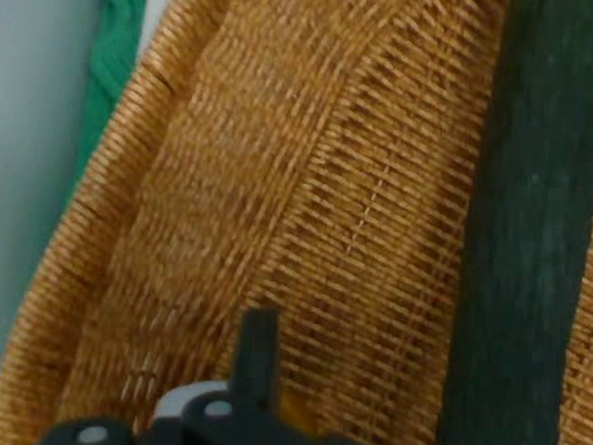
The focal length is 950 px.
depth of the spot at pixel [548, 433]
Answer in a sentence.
The distance from the camera to the spot at pixel [548, 433] is 279 millimetres.
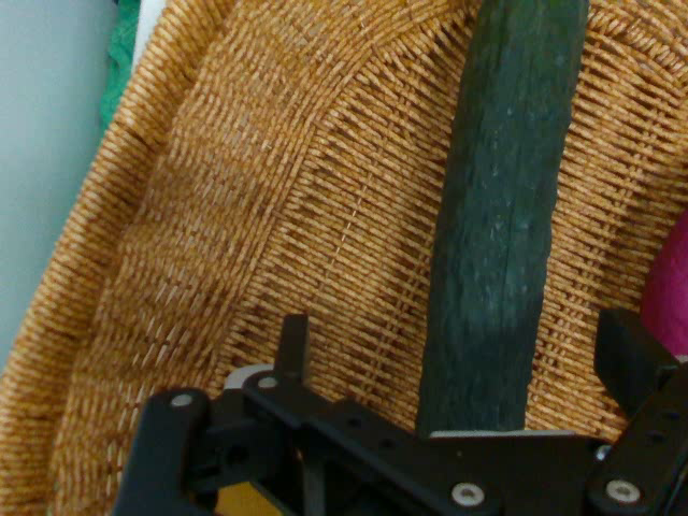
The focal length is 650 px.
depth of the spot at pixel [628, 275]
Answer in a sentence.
The distance from the camera to the spot at pixel [628, 275] is 251 millimetres.
